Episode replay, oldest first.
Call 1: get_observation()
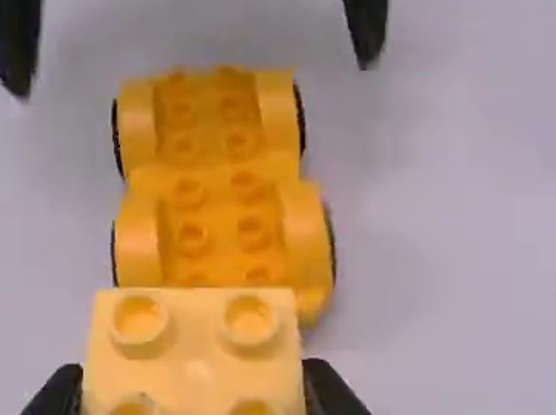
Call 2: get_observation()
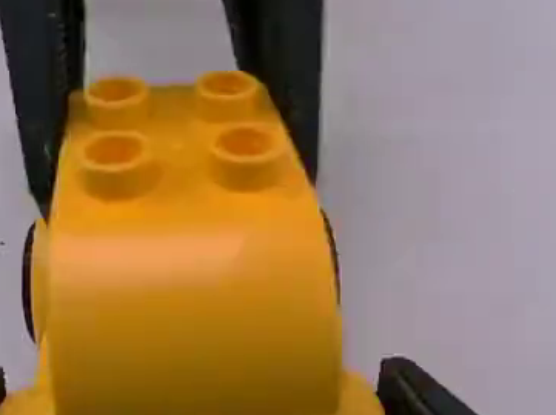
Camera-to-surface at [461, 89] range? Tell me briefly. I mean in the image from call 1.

Somewhere near 0.234 m.

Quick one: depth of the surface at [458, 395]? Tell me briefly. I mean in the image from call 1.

It's 0.166 m away.

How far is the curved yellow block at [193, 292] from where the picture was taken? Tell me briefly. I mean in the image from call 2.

Maybe 0.071 m.

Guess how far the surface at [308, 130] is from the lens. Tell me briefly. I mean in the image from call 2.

Roughly 0.094 m from the viewpoint.

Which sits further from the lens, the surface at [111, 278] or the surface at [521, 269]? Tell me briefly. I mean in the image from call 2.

The surface at [521, 269], by depth.

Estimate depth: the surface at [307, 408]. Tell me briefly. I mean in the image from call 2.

0.077 m from the camera.

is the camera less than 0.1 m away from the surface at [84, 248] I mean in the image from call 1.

Nope.

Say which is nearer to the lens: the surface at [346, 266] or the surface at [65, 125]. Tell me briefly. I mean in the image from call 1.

The nearer one is the surface at [346, 266].

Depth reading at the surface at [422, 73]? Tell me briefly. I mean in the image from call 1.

That's 0.239 m.

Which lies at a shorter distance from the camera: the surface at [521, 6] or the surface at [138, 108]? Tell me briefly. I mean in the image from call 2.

Pretty sure it's the surface at [138, 108].

